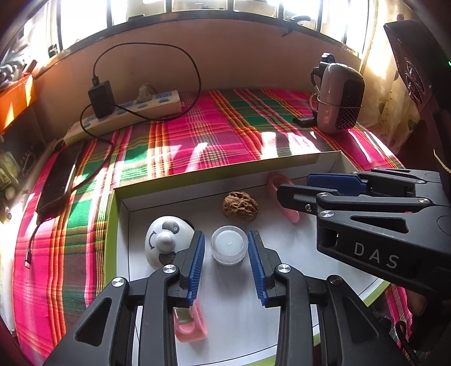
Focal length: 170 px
Q1. Starting at the camera, which would the arm touch after the shorter straight move, the power strip or the walnut?
A1. the walnut

Q2. If this image were a map with north pointing down, which of the walnut or the power strip would lie further north?
A2. the walnut

Q3. Someone named the side of the walnut that the power strip is on and got it right. Which side did they name, right or left?
A3. left

Q4. Which way, left or right in the camera's view, would the walnut move if kicked on the side turned away from the panda-faced toy?
A4. left

